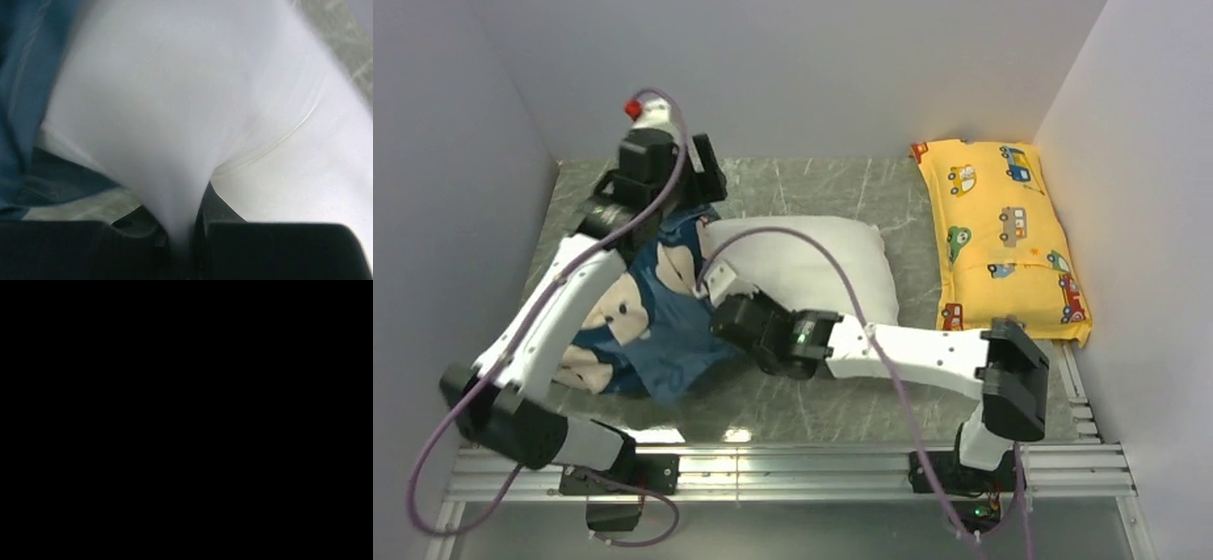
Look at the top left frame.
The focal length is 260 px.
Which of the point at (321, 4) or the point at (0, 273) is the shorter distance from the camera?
point at (0, 273)

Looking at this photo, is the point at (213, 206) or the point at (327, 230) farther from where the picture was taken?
point at (213, 206)

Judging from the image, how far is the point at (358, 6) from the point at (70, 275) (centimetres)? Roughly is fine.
66

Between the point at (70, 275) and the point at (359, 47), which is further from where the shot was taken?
point at (359, 47)

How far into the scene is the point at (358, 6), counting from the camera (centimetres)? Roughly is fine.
50

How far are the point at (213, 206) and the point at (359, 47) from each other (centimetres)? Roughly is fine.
59

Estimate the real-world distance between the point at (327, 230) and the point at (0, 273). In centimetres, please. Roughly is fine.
4

